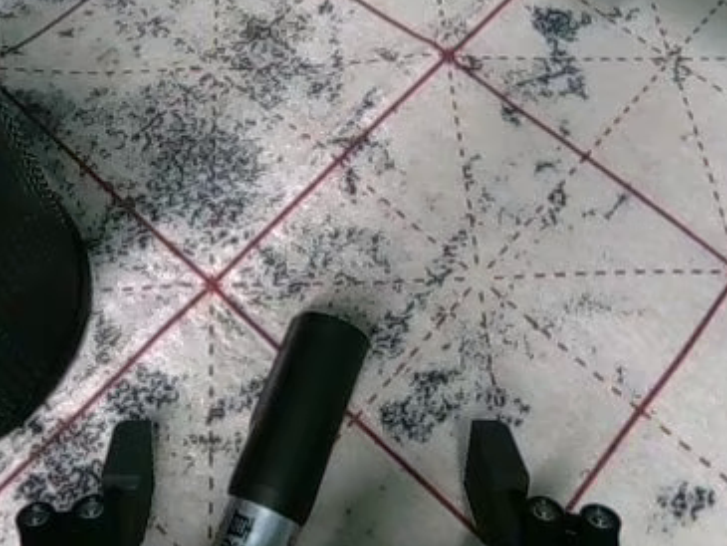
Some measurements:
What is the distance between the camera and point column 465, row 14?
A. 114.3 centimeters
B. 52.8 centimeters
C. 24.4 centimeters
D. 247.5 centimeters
C.
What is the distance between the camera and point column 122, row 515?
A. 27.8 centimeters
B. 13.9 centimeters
B.
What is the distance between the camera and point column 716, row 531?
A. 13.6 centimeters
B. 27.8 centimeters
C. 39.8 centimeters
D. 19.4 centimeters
D.
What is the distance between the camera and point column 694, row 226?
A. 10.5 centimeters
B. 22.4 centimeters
B.
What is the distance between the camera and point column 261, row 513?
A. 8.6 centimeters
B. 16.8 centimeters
B.
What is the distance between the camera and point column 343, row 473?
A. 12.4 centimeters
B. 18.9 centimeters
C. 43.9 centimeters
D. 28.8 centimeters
B.
